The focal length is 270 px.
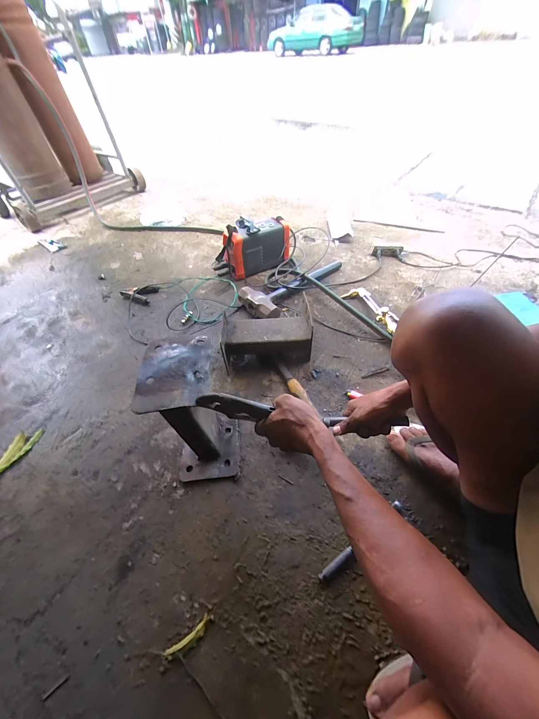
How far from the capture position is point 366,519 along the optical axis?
27.7cm

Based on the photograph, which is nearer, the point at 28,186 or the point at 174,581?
the point at 174,581

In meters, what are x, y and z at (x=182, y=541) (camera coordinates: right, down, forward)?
(-0.164, 0.342, 0.509)

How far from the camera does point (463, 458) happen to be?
1.076ft

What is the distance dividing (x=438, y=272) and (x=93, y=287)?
130.3 cm

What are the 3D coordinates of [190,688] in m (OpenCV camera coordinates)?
(-0.113, 0.472, 0.388)

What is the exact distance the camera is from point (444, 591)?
0.220 metres

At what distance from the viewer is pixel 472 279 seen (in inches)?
37.95

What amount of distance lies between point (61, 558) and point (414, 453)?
0.697m

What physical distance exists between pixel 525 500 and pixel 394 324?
0.553 m

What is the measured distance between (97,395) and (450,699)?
806 millimetres

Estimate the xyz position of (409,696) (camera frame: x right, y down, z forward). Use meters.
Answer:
(0.120, 0.289, 0.232)

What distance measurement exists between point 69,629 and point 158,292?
87.2cm

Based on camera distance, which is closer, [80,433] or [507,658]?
[507,658]

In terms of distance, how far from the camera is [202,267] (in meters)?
1.114

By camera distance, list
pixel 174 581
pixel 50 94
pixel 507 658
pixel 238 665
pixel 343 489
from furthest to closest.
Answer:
pixel 50 94 > pixel 174 581 > pixel 238 665 > pixel 343 489 > pixel 507 658

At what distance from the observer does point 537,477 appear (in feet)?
0.885

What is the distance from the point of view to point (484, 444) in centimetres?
31.5

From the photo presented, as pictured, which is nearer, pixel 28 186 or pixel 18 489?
pixel 18 489

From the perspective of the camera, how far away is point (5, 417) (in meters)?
0.690

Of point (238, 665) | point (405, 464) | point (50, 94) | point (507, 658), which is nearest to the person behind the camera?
point (507, 658)

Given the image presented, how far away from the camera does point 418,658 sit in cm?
20.3

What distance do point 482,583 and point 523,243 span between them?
1.471 metres
